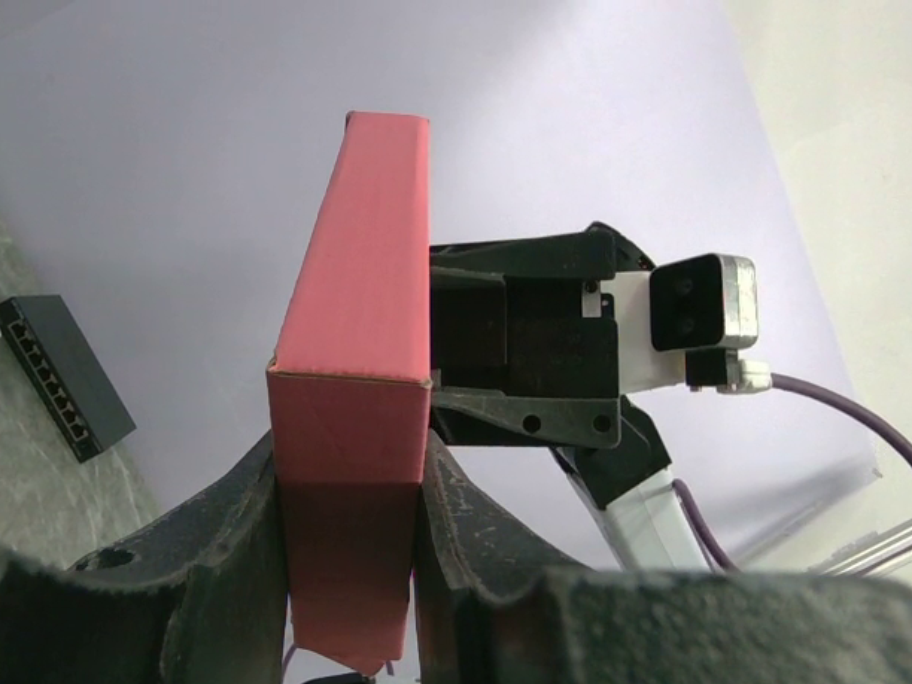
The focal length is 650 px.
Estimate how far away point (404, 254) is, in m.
0.127
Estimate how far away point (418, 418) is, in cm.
10.3
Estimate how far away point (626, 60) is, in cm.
78.5
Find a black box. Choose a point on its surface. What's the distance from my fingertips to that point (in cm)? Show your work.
Where the fingertips would meet: pixel (358, 437), depth ≈ 14.9 cm
Black box: pixel (40, 331), depth ≈ 58.0 cm
Ahead = object depth − fingertip depth = 58.0 − 14.9 = 43.1 cm
Right of the fingertips ≈ -30.5 cm
Down from the fingertips ≈ -4.5 cm
Distance = √(ahead² + right² + down²) = √(43.1² + (-30.5)² + (-4.5)²) = 53.0 cm
